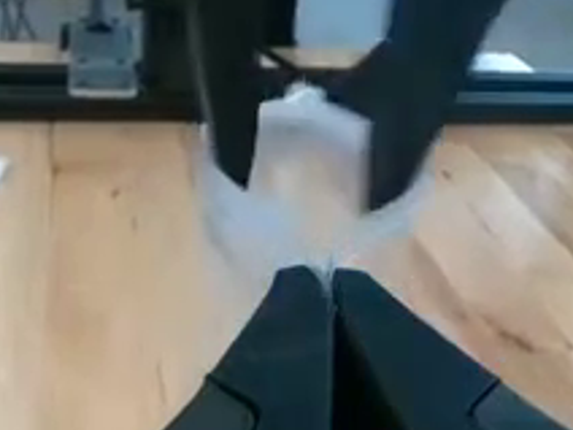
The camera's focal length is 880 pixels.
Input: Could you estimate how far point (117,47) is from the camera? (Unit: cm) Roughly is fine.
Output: About 72 centimetres from the camera.
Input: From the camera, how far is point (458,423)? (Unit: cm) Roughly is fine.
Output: Depth: 7 centimetres.
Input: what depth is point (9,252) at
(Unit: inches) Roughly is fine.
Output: 19 inches or so.
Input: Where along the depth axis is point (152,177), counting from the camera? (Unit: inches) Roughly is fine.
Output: I'd say 23 inches.
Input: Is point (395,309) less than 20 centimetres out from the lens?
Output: yes
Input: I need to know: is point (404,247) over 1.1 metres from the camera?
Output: no
